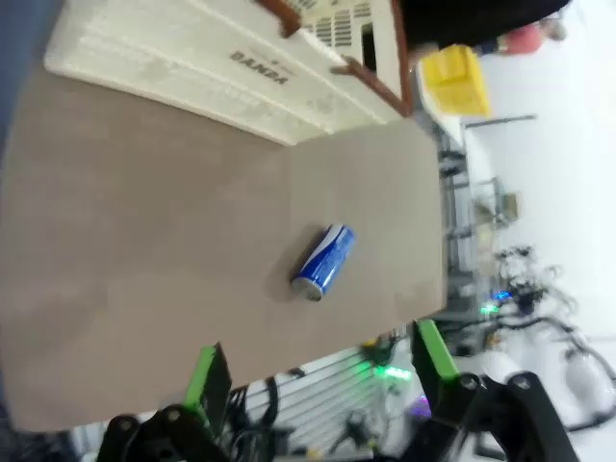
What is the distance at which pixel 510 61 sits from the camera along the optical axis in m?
3.863

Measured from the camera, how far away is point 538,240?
3.668 metres

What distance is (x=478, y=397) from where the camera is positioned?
91 millimetres

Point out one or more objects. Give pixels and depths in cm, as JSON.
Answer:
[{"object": "basket", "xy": [241, 73], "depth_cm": 31.4}, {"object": "can", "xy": [322, 262], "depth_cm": 51.6}]

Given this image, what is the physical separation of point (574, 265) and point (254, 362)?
435.3cm

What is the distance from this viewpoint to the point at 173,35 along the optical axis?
0.240 meters

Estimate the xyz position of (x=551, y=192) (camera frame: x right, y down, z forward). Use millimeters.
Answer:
(3002, -550, 3554)

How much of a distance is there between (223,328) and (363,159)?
0.468 m

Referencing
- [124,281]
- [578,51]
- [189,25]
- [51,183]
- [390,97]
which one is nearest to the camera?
[189,25]

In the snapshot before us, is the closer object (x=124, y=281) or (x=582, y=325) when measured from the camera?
(x=124, y=281)

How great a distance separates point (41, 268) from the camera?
25.4cm

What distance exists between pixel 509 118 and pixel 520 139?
29.6 cm

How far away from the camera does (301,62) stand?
292mm

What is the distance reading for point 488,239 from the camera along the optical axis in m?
2.511

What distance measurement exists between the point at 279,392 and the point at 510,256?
2719 mm

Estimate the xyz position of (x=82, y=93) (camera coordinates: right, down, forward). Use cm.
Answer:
(-23.1, -14.6, 28.4)

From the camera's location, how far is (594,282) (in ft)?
10.258

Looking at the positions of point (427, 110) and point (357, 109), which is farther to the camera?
point (427, 110)
